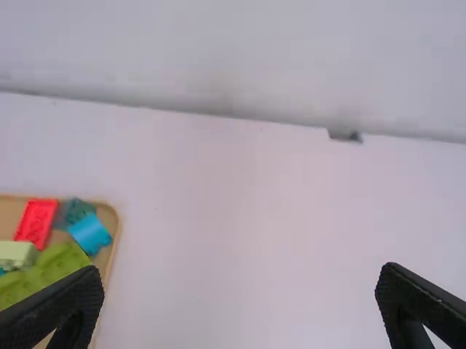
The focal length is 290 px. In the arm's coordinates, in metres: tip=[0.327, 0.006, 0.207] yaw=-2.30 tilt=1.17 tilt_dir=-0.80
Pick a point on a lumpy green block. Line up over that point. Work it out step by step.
Lumpy green block: at (52, 272)
Going straight down, the gripper lands: below the image
Error right in the image ≈ -0.160 m
Error up in the image ≈ 0.078 m
Image right, in the arm's axes = (cos(yaw), sin(yaw)) = (cos(-2.30), sin(-2.30)) = (-0.666, -0.746)
Image up, in the arm's axes = (-sin(yaw), cos(yaw)) = (0.746, -0.666)
Move = error right * image right + error up * image up = -0.160 * (-0.666, -0.746) + 0.078 * (0.746, -0.666) = (0.165, 0.067) m
Target = tip + move = (0.327, 0.006) + (0.165, 0.067) = (0.492, 0.073) m
Distance to move = sqrt(0.165^2 + 0.067^2) = 0.178 m
Lined up before moving (within 0.02 m)? 0.178 >= 0.02, so no
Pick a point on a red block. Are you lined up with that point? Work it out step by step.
Red block: at (36, 222)
Going straight down, the gripper lands: below the image
Error right in the image ≈ -0.204 m
Error up in the image ≈ 0.138 m
Image right, in the arm's axes = (cos(yaw), sin(yaw)) = (cos(-2.30), sin(-2.30)) = (-0.666, -0.746)
Image up, in the arm's axes = (-sin(yaw), cos(yaw)) = (0.746, -0.666)
Move = error right * image right + error up * image up = -0.204 * (-0.666, -0.746) + 0.138 * (0.746, -0.666) = (0.239, 0.060) m
Target = tip + move = (0.327, 0.006) + (0.239, 0.060) = (0.566, 0.066) m
Distance to move = sqrt(0.239^2 + 0.060^2) = 0.246 m
Lined up (within 0.02 m)? 0.246 >= 0.02, so no
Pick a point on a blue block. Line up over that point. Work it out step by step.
Blue block: at (90, 234)
Going straight down, the gripper lands: below the image
Error right in the image ≈ -0.136 m
Error up in the image ≈ 0.122 m
Image right, in the arm's axes = (cos(yaw), sin(yaw)) = (cos(-2.30), sin(-2.30)) = (-0.666, -0.746)
Image up, in the arm's axes = (-sin(yaw), cos(yaw)) = (0.746, -0.666)
Move = error right * image right + error up * image up = -0.136 * (-0.666, -0.746) + 0.122 * (0.746, -0.666) = (0.182, 0.020) m
Target = tip + move = (0.327, 0.006) + (0.182, 0.020) = (0.509, 0.026) m
Distance to move = sqrt(0.182^2 + 0.020^2) = 0.183 m
Lined up before moving (within 0.02 m)? 0.183 >= 0.02, so no
